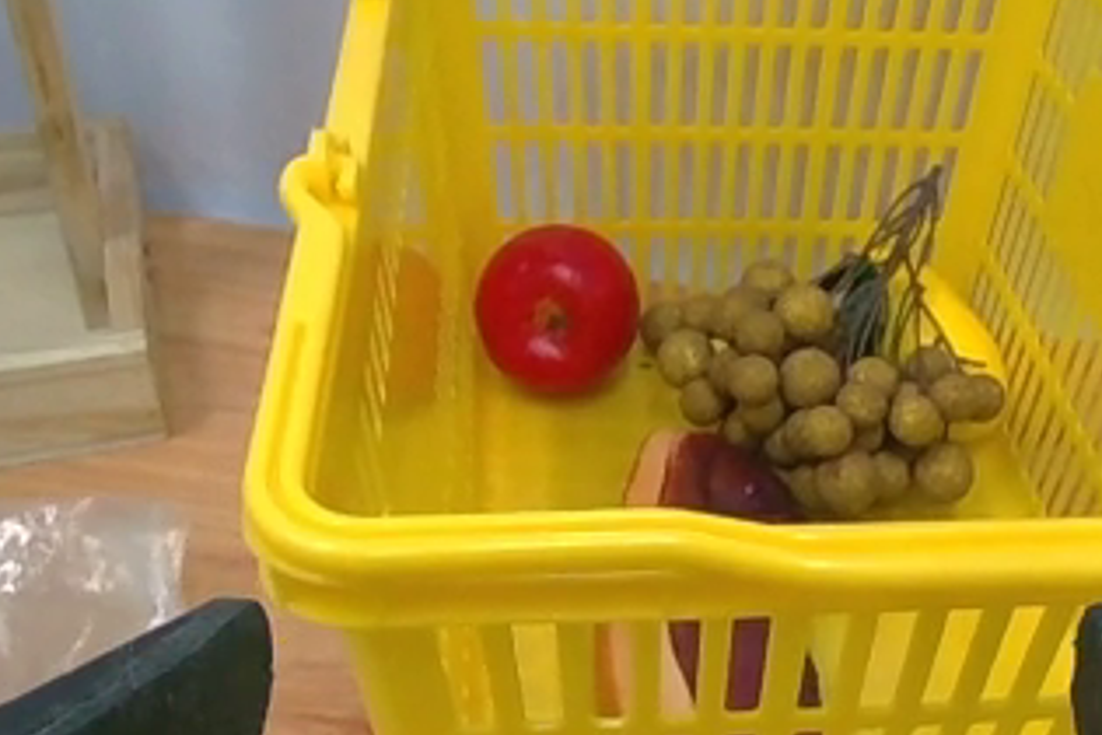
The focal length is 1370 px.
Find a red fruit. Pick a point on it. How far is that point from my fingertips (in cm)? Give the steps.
Where the fingertips would meet: pixel (665, 639), depth ≈ 14.9 cm
Red fruit: pixel (561, 302), depth ≈ 63.5 cm
Forward = object depth − fingertip depth = 63.5 − 14.9 = 48.6 cm
Right of the fingertips ≈ -6.9 cm
Down from the fingertips ≈ -9.3 cm
Total distance = √(forward² + right² + down²) = √(48.6² + (-6.9)² + (-9.3)²) = 50.0 cm
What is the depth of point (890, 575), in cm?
26.5
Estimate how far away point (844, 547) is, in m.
0.27
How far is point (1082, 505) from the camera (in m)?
0.58
